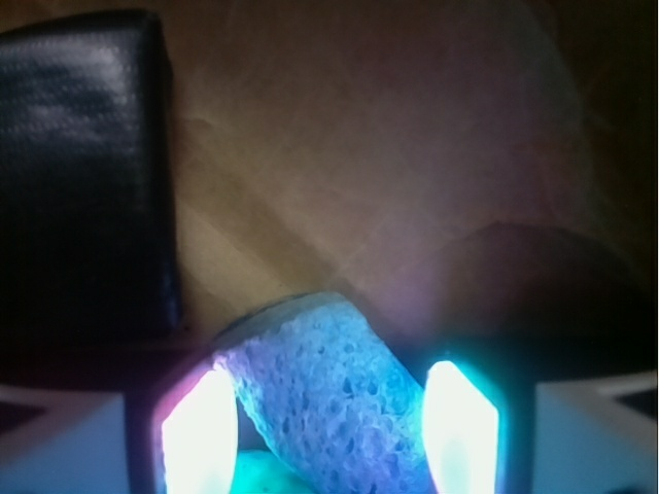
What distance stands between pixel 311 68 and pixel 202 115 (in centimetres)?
2.5

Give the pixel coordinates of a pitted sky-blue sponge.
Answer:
[335,396]

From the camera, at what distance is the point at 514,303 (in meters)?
0.078

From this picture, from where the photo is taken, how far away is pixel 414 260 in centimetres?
7.6

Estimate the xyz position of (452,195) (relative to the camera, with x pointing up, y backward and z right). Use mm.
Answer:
(13, -75, 31)

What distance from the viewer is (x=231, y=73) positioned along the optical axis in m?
0.068

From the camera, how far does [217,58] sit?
0.067m

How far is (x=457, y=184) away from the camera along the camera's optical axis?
2.93 inches

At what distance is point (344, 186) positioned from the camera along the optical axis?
0.073 m

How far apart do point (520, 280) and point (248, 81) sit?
0.245 feet

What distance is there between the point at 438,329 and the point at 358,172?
0.132ft

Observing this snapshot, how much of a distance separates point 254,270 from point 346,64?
0.156 feet

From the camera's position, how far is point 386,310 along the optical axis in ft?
0.252

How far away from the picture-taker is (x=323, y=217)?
0.240ft

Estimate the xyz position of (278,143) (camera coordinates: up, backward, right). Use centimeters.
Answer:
(2.3, -7.1, -0.7)
